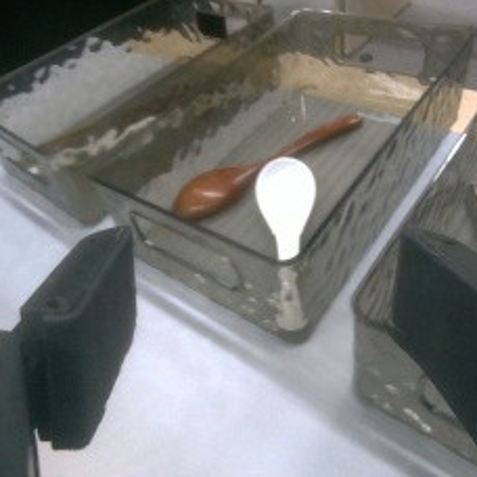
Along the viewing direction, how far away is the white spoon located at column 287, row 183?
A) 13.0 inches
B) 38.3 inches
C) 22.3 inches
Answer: A
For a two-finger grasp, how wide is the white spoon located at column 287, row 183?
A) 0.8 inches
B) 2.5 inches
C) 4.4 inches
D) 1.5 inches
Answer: D
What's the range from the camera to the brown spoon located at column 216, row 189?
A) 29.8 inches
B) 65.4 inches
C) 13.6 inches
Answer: C
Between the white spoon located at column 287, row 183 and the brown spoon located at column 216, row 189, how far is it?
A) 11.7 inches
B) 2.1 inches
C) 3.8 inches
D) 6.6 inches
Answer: B
